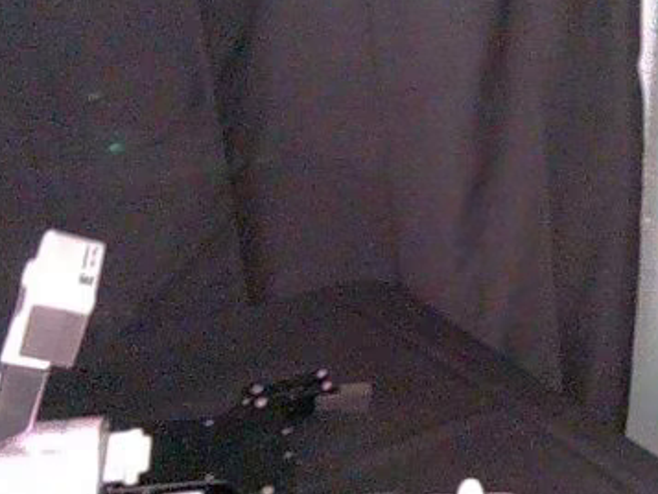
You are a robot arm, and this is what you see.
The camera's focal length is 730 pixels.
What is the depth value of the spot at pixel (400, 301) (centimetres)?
Somewhere near 86.3 cm.
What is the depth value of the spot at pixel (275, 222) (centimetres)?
Somewhere near 86.7 cm.
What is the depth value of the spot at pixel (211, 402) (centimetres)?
Somewhere near 69.7 cm.
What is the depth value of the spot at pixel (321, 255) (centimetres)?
Somewhere near 90.0 cm.
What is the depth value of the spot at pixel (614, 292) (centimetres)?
Somewhere near 88.5 cm.
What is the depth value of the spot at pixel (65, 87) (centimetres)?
Somewhere near 73.6 cm.
